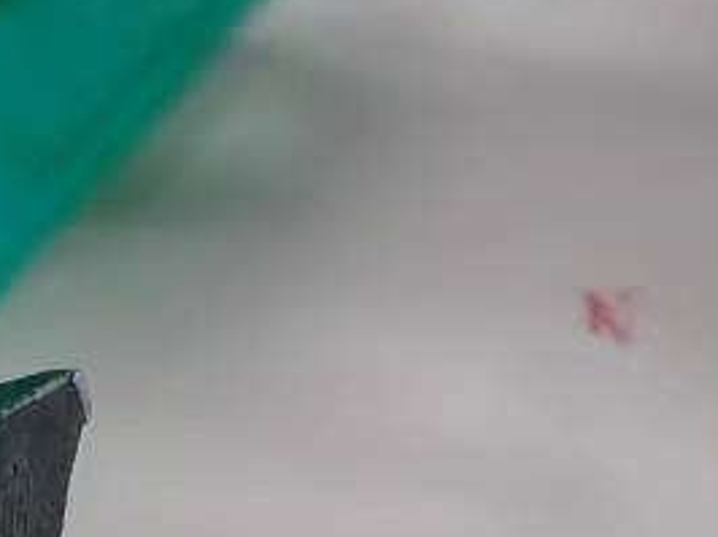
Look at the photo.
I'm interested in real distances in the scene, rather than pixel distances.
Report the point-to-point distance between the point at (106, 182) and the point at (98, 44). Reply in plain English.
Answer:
Estimated: 1.3 in.
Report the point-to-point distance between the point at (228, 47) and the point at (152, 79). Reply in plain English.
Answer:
Estimated: 2.2 in.
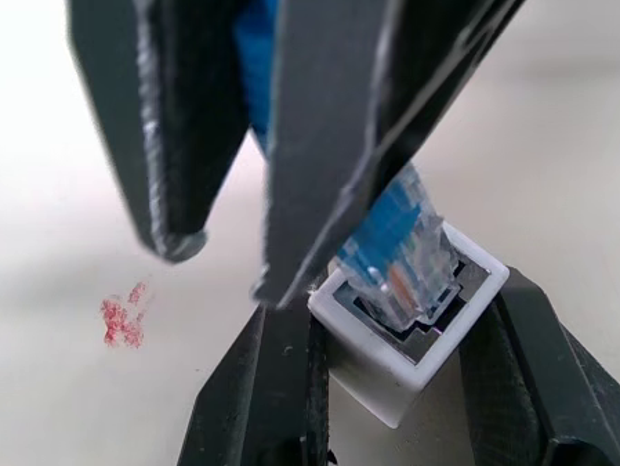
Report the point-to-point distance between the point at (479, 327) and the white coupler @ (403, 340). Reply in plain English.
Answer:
Estimated: 0.5 in.
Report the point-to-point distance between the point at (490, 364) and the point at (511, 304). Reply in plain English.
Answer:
Estimated: 0.3 in.
